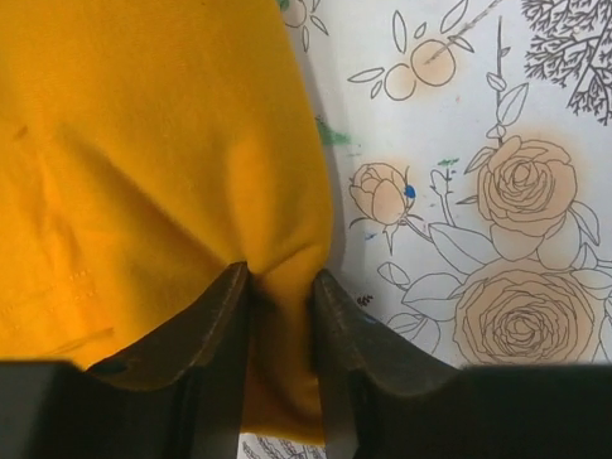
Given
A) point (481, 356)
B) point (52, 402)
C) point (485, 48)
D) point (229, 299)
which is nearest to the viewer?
point (52, 402)

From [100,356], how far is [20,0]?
0.355ft

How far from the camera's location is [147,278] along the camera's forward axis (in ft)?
0.464

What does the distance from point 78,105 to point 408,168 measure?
0.308 feet

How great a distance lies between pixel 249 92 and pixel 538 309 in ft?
0.338

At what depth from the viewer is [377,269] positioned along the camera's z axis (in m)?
0.152

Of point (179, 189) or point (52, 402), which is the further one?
point (179, 189)

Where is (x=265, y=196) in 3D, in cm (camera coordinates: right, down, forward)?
(-1.1, -0.9, 13.3)

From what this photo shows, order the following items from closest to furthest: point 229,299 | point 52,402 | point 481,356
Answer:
point 52,402 < point 229,299 < point 481,356

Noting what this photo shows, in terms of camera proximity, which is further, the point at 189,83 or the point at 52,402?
the point at 189,83

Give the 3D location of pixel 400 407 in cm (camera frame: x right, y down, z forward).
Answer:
(0.9, 1.6, 4.6)

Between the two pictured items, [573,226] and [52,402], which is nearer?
[52,402]

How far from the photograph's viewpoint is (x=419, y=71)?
0.449ft

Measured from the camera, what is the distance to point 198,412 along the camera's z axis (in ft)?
0.221

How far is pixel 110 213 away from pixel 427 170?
91mm

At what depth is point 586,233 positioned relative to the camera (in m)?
0.139

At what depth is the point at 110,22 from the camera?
12.7 cm

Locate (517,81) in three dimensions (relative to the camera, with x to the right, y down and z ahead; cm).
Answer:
(5.7, -4.0, 13.3)

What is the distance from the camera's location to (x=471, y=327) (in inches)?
5.96

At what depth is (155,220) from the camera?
139 millimetres

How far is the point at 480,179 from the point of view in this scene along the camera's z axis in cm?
14.1

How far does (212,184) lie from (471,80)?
0.076 m

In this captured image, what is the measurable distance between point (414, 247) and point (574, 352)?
0.056 metres
